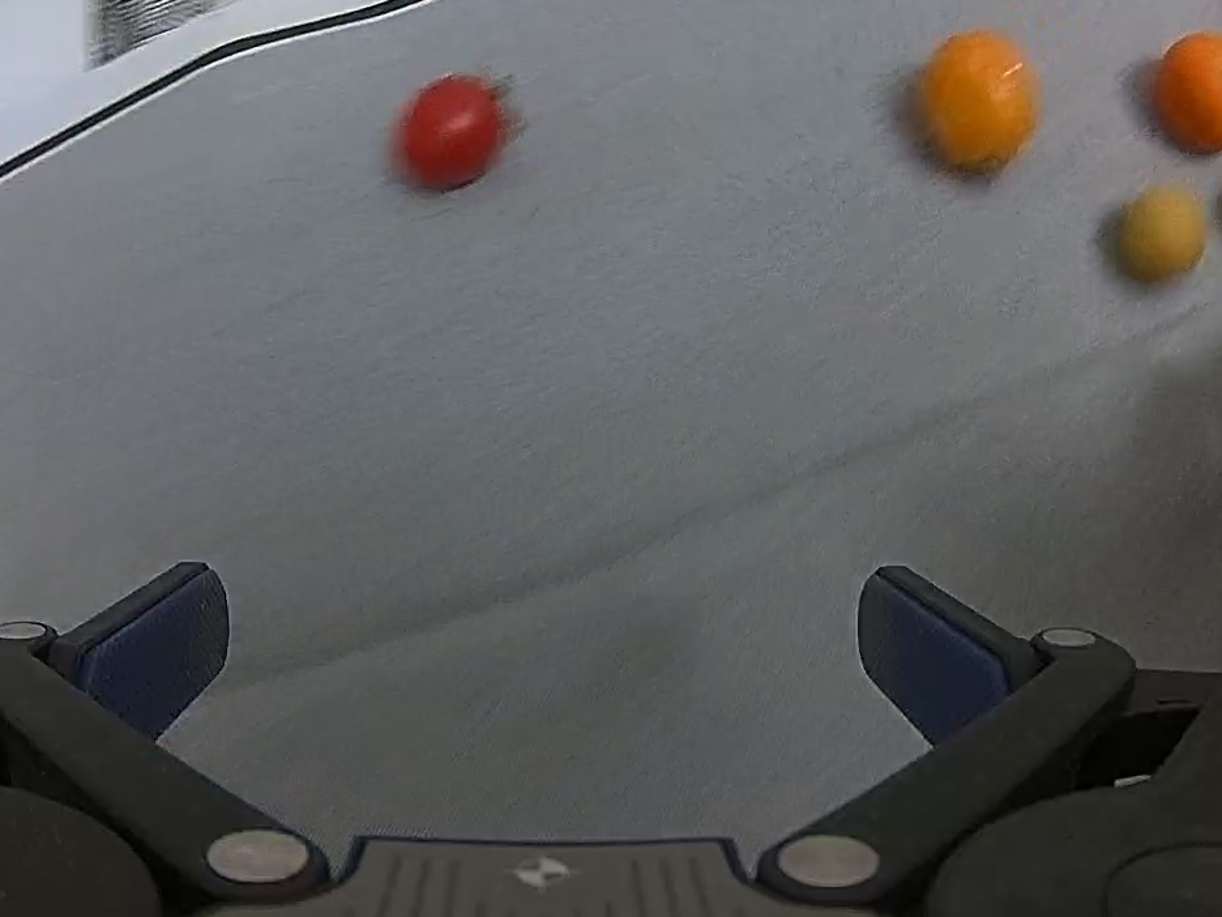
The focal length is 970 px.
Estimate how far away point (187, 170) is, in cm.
29.9
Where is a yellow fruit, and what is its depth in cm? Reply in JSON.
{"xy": [1161, 235], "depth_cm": 23.0}
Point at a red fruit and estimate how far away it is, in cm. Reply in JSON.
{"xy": [457, 123], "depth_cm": 26.7}
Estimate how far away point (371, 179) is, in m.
0.28
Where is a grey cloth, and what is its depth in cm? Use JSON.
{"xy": [545, 470], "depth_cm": 23.8}
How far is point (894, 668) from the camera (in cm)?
12.5
